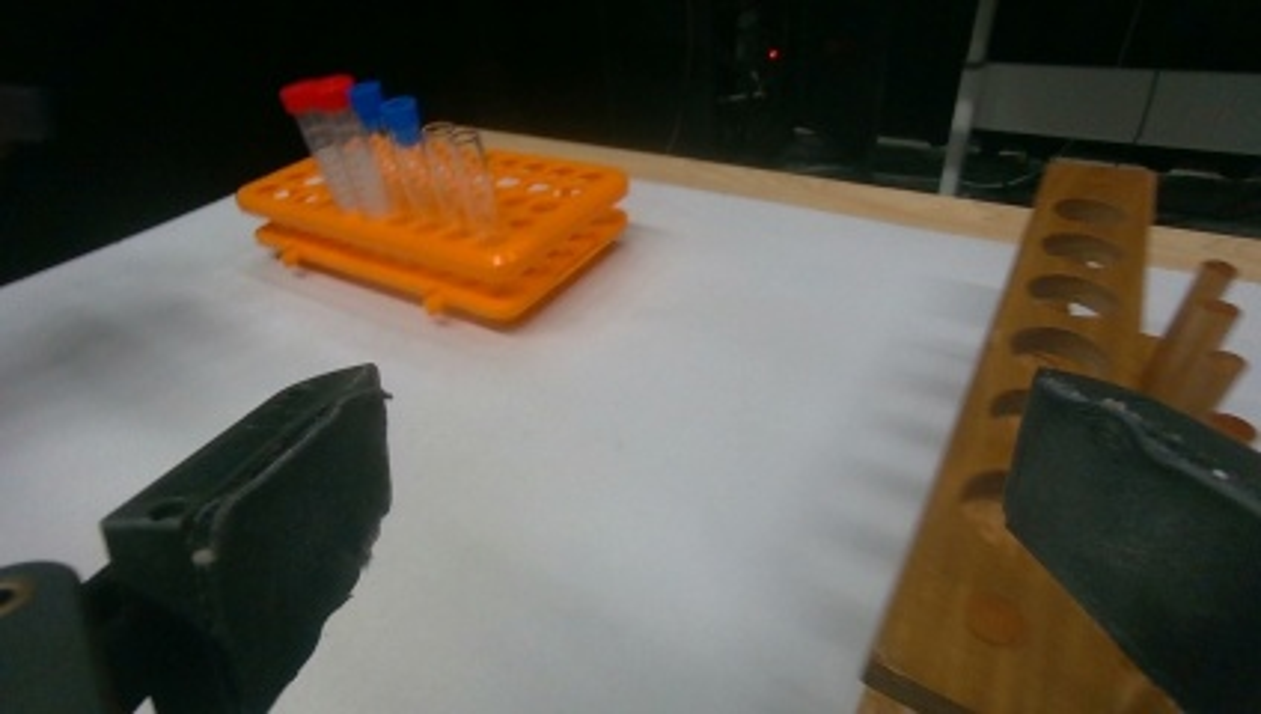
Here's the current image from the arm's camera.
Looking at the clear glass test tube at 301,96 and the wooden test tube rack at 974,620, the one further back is the clear glass test tube.
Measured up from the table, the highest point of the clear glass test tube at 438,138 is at 10.2 cm.
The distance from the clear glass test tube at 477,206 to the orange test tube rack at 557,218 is 4.7 cm.
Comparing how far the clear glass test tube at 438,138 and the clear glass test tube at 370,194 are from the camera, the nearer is the clear glass test tube at 438,138.
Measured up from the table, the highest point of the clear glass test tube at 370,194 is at 12.1 cm.
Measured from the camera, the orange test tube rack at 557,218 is 34.9 cm away.
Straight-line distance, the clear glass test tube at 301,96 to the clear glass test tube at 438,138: 8.3 cm.
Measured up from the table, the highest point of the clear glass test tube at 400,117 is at 11.4 cm.
